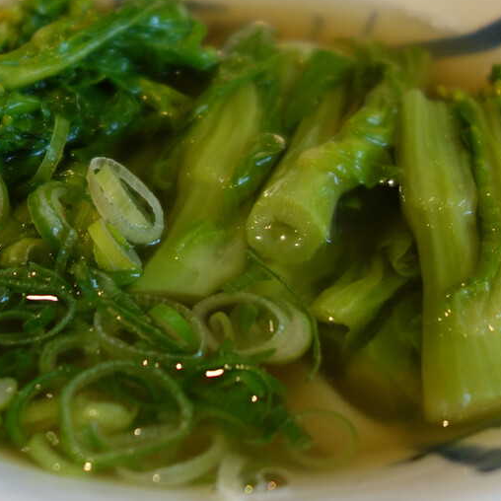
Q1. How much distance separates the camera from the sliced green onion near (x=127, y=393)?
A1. Roughly 8.5 inches

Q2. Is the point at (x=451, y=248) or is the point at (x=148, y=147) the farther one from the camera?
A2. The point at (x=148, y=147)

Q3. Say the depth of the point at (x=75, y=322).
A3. Roughly 8.8 inches

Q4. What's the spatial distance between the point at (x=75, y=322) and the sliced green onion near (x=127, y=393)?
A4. Roughly 0.7 inches

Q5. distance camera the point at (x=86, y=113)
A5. Roughly 10.3 inches

